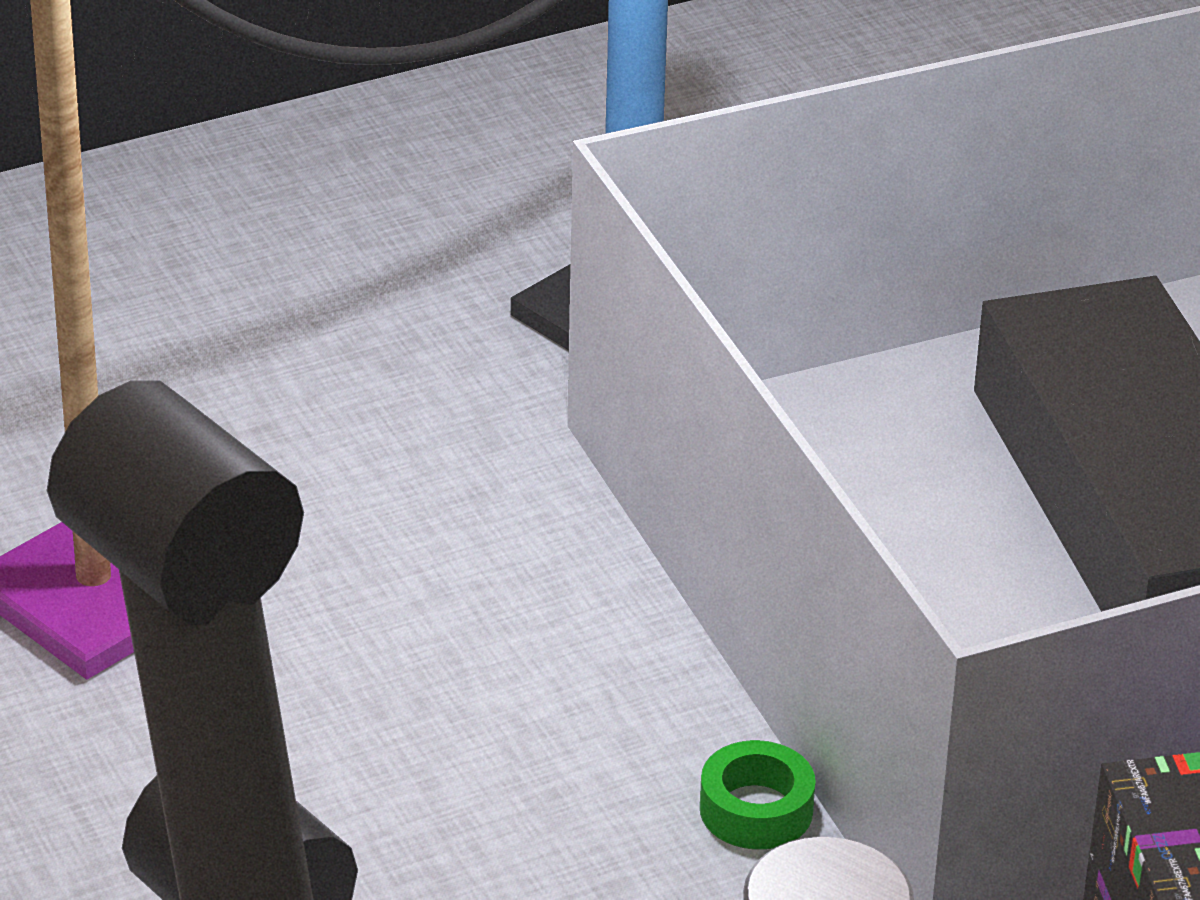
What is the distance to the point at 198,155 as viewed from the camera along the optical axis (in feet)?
7.07

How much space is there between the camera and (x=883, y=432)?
77.40 inches

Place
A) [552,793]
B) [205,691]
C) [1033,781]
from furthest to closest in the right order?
[552,793]
[1033,781]
[205,691]

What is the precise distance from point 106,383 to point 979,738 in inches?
22.59

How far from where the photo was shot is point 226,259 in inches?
81.76

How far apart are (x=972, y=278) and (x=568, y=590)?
295mm

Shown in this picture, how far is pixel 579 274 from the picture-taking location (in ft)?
6.23

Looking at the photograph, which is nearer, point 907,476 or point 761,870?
point 761,870

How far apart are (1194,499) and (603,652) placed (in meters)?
0.28

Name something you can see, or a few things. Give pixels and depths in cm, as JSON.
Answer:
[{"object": "box", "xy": [1103, 427], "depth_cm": 187.9}]

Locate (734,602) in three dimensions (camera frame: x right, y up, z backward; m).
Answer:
(0.061, -0.070, -1.802)

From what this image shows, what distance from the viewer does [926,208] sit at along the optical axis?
197.4cm

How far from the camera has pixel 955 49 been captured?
2255mm

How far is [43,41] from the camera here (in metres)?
1.66

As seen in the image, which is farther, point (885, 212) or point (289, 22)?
point (289, 22)

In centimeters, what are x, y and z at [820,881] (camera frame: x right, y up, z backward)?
(8.5, -16.7, -152.9)

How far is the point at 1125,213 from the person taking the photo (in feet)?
6.66

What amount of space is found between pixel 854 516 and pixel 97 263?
0.58 m
